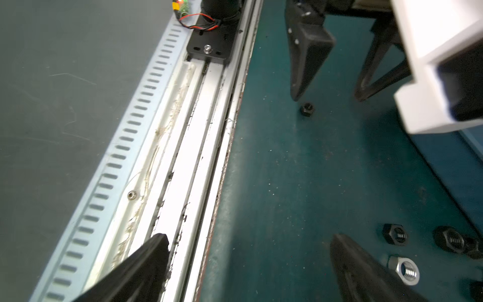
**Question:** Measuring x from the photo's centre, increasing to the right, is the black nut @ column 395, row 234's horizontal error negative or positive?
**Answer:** Positive.

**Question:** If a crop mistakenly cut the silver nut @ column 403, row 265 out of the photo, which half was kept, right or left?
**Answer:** Left.

